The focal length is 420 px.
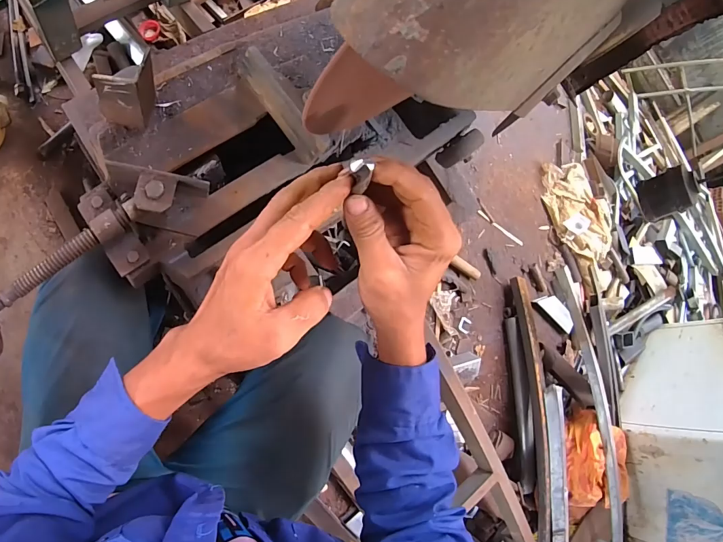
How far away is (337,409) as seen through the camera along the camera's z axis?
50.5 cm

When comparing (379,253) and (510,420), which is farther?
(510,420)

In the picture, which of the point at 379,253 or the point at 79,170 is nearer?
the point at 379,253

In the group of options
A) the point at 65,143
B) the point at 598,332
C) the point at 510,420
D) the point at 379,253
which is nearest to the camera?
the point at 379,253

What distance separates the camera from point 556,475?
0.926 metres

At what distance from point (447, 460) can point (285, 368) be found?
0.762 ft

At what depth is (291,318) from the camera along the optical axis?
0.263 m

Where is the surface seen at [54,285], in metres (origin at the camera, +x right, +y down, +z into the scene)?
(-0.377, 0.016, 0.416)

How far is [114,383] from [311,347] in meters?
0.258

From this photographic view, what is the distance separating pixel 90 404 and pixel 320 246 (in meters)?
0.229

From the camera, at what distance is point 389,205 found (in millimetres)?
325

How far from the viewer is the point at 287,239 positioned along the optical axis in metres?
0.257

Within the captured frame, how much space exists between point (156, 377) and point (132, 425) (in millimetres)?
44

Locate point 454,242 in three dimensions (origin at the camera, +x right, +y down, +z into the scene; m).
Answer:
(0.065, -0.019, 0.283)

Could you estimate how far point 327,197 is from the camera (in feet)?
0.865

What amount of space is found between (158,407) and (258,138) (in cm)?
47.7

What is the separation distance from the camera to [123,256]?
40.3cm

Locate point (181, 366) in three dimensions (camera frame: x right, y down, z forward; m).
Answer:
(-0.124, 0.068, 0.268)

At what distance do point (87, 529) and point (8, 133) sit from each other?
867 millimetres

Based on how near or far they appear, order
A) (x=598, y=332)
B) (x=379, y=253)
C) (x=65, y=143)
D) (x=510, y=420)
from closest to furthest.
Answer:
1. (x=379, y=253)
2. (x=65, y=143)
3. (x=598, y=332)
4. (x=510, y=420)

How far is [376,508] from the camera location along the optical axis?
36.4cm

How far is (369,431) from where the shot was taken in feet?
1.199
